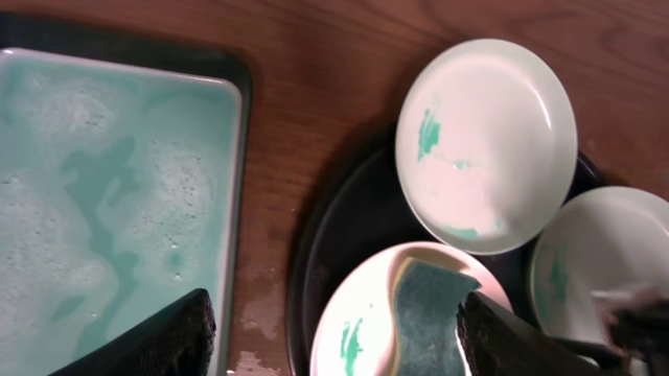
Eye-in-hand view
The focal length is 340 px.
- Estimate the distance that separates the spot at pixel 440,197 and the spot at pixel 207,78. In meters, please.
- About 0.22 m.
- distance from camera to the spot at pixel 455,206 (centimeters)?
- About 30 cm.
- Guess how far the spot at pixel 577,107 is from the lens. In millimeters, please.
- About 369 mm.
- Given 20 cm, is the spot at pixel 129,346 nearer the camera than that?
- Yes.
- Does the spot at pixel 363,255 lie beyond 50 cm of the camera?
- No.
